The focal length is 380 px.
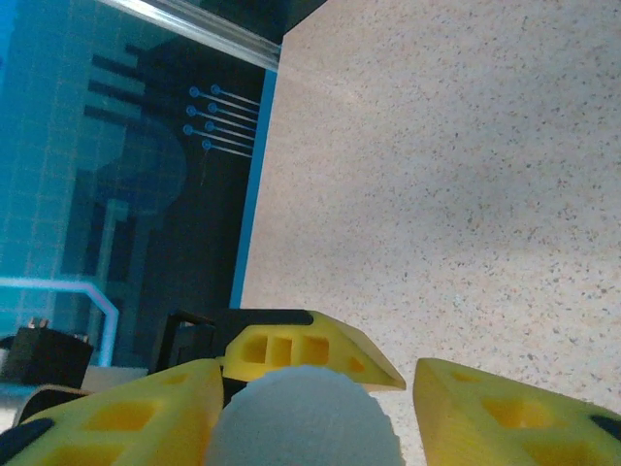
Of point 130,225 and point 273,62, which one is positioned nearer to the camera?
point 130,225

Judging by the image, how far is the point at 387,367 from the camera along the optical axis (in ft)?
0.422

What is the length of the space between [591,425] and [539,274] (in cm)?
24.7

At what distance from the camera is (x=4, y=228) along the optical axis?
57.7cm

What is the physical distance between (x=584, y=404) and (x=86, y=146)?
2.395 ft

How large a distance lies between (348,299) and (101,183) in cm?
47.7

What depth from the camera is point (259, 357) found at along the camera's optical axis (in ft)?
0.465

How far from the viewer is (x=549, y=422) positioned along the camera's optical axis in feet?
0.210

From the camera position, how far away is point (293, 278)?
56.6 cm

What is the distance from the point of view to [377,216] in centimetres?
43.0

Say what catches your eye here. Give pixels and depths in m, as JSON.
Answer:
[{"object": "cap", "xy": [302, 417], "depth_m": 0.078}]

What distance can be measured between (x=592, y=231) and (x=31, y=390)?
30.5 centimetres

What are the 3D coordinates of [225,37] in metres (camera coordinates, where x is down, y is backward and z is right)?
(-0.380, -0.719, -0.165)

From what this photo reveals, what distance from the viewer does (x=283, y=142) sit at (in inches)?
25.83

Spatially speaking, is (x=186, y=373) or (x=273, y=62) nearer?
(x=186, y=373)

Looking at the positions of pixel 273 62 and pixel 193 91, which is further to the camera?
pixel 273 62

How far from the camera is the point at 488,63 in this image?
33.6cm

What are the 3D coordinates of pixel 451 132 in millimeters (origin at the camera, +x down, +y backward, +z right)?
(-99, -360, 133)
